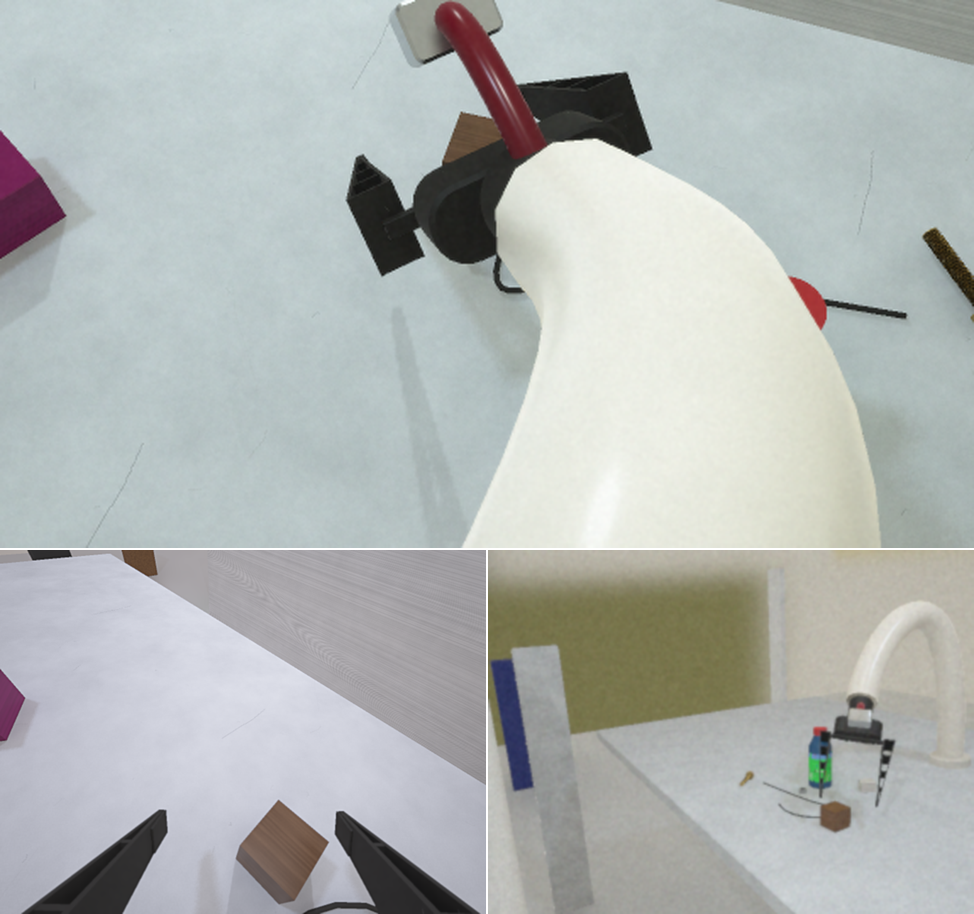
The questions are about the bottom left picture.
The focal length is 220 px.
[request] Looking at this photo, is pixel <317, 743> farther from the camera than the block seen at <281, 852>? Answer in JSON.
[reply] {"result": true}
[request] Need depth of pixel <366, 752> from the camera. I need it in inches. Answer in JSON.
[reply] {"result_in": 9}
[request] I'd like the distance from the camera to pixel <454, 710>. I need it in inches. Answer in JSON.
[reply] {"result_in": 18}
[request] How far is pixel <94, 807> from me, looking through this camera? I need it in inches. Answer in JSON.
[reply] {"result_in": 7}
[request] how far the block seen at <281, 852> from pixel <329, 872>
I need it in inches. Answer in JSON.
[reply] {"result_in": 2}
[request] How far back from the lens is pixel <127, 686>? I need it in inches. Answer in JSON.
[reply] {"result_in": 10}
[request] Camera distance of pixel <329, 872>? I need it in inches. Answer in JSON.
[reply] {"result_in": 6}
